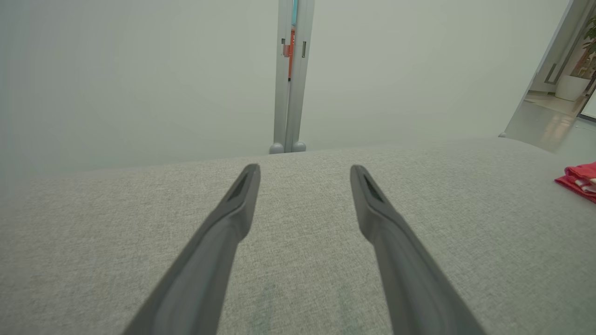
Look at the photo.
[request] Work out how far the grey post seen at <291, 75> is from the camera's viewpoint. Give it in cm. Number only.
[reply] 56.3
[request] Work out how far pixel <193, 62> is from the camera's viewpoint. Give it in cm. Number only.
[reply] 47.6
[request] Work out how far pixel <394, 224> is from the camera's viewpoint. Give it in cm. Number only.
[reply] 7.2
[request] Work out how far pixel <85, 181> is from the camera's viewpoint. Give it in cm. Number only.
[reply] 23.5
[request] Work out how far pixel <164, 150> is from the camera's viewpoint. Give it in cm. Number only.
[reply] 54.4
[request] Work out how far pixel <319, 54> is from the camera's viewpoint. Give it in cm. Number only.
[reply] 55.6
